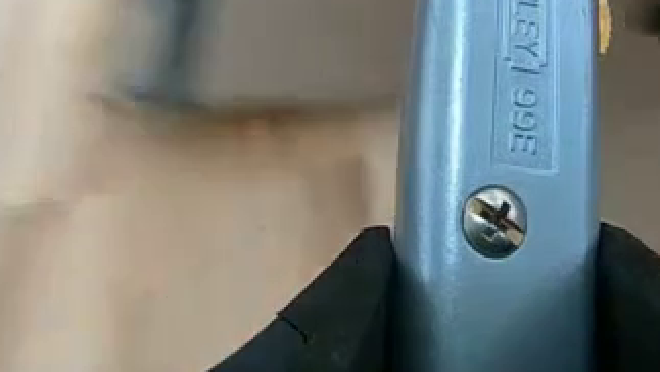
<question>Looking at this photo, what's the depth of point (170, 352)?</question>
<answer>~19.9 centimeters</answer>
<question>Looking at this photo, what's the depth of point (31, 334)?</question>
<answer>~21.3 centimeters</answer>
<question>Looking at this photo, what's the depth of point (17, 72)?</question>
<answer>~27.1 centimeters</answer>
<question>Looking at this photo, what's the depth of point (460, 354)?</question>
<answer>~8.1 centimeters</answer>
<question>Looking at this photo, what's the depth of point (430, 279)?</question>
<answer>~8.4 centimeters</answer>
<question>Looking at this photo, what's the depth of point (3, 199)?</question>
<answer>~24.1 centimeters</answer>
